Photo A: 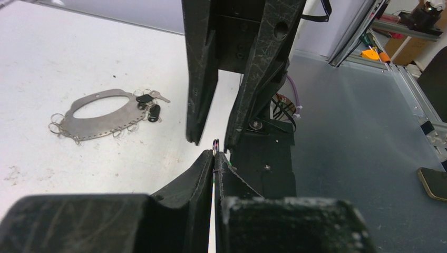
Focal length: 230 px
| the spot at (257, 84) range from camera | 141 millimeters |
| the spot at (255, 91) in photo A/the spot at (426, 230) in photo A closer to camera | the spot at (255, 91) in photo A |
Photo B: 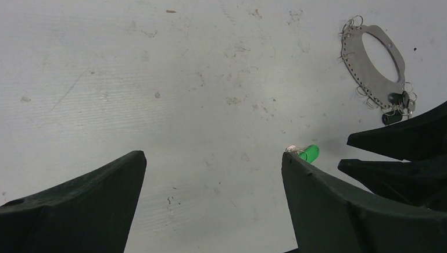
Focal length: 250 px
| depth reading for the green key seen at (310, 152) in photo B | 382 millimeters |
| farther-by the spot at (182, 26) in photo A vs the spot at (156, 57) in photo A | 137 millimeters |
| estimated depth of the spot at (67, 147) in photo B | 273 millimeters |
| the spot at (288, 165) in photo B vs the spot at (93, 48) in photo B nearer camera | the spot at (288, 165) in photo B |
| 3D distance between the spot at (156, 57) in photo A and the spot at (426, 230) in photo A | 708 millimeters |
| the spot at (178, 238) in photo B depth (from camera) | 311 millimeters |
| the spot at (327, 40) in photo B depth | 412 millimeters |
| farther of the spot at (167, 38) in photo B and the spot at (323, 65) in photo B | the spot at (323, 65) in photo B |
